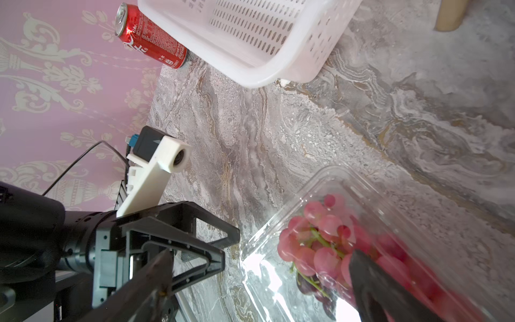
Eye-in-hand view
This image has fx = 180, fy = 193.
### Give the along-axis distance from the fingertip plane to the red cola can.
1: 570 millimetres
2: 309 millimetres
3: 167 millimetres
2

### sideways move needed to align with the container near column 263, row 40?
Right 7 millimetres

### Measure the sideways offset of the red cola can from the jaws.
1: left 209 millimetres
2: right 209 millimetres
1

### After going 330 millimetres forward, am I still short of the container near column 263, row 40?
1: No
2: Yes
1

